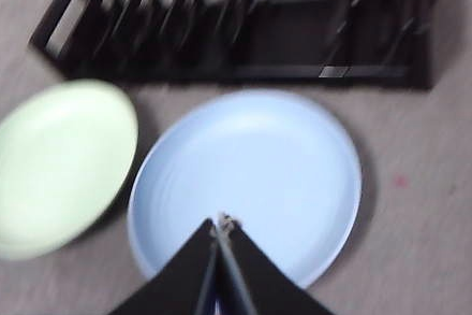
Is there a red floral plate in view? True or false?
False.

